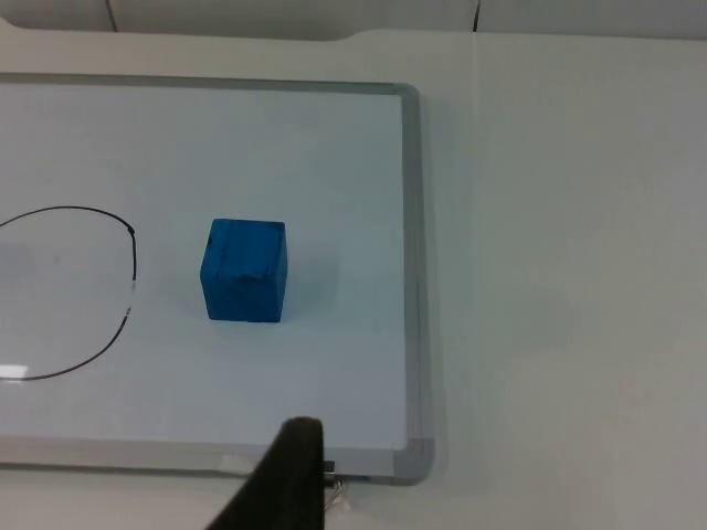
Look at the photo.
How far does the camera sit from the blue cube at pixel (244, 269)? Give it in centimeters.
The blue cube at pixel (244, 269) sits about 42.7 centimeters away.
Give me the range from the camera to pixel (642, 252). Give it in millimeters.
513 millimeters from the camera.
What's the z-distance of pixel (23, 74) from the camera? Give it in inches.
Around 25.5 inches.
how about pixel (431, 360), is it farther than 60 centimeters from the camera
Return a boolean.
False
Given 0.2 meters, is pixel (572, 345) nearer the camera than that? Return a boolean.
False
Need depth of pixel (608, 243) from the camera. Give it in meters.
It's about 0.519 meters away.
